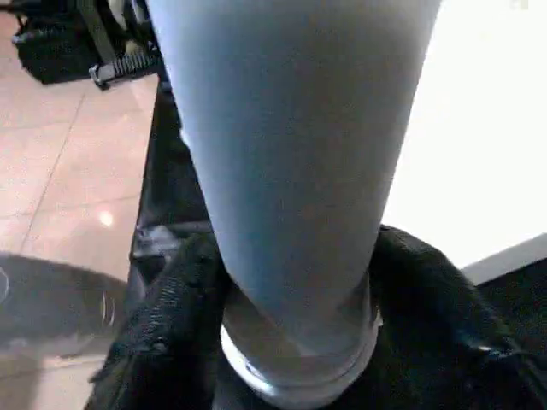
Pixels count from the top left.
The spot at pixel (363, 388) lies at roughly 13.7 centimeters from the camera.
